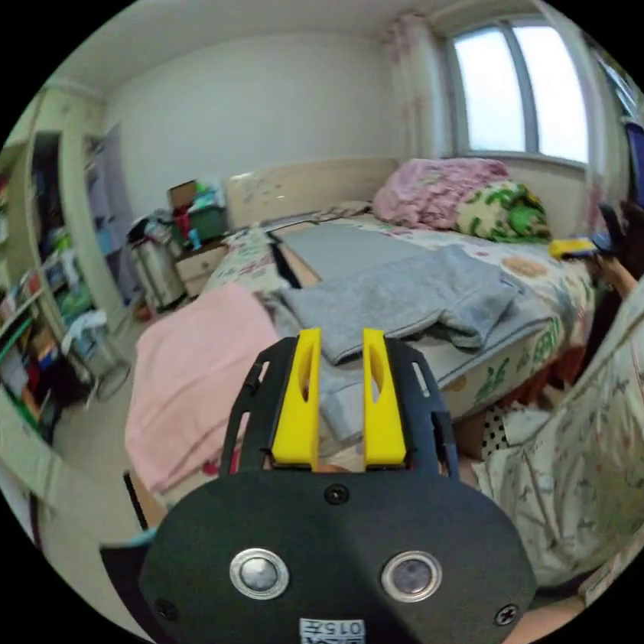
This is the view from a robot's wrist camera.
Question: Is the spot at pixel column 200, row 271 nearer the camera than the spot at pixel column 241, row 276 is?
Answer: No.

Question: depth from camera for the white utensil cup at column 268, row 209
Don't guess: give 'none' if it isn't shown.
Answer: none

